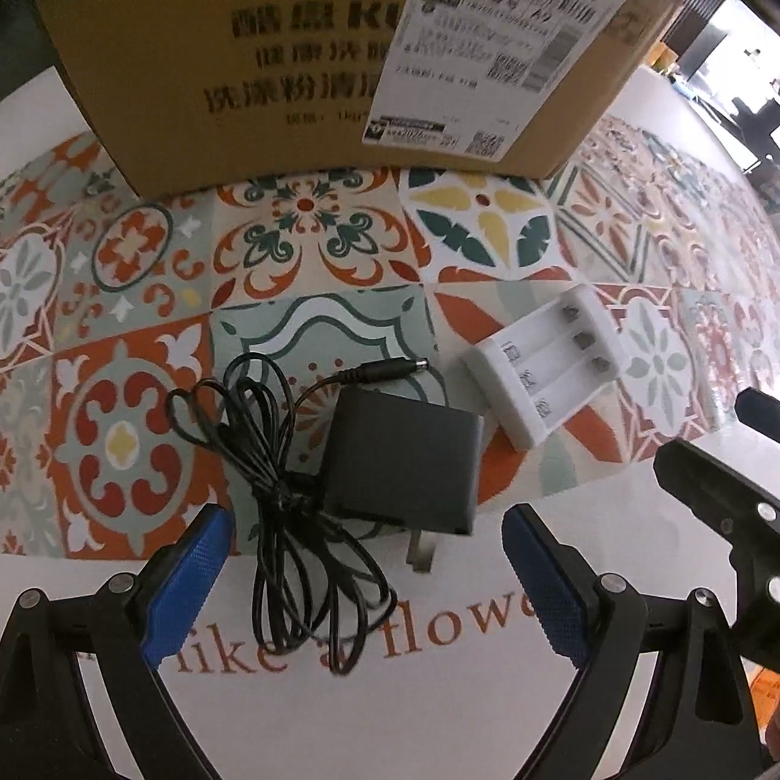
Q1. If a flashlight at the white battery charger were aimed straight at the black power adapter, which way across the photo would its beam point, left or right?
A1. left

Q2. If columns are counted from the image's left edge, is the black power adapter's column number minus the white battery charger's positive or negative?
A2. negative

